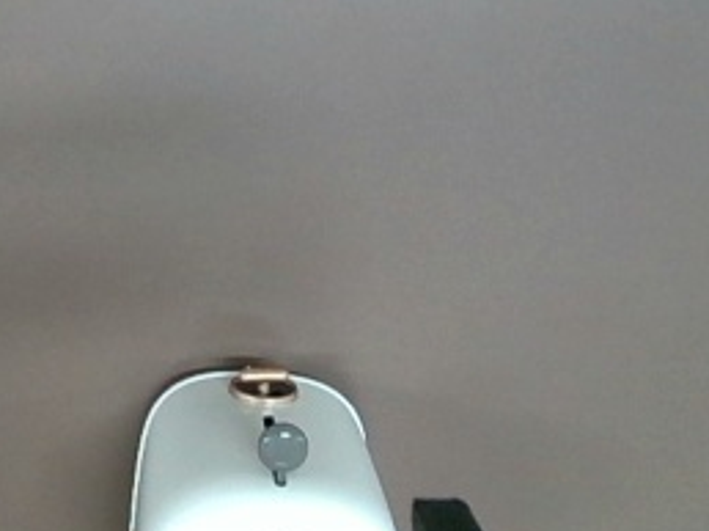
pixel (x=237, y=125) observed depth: 623 mm
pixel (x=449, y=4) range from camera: 622 mm
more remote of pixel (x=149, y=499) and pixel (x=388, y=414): Pixel (x=388, y=414)
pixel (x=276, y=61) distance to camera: 616 mm
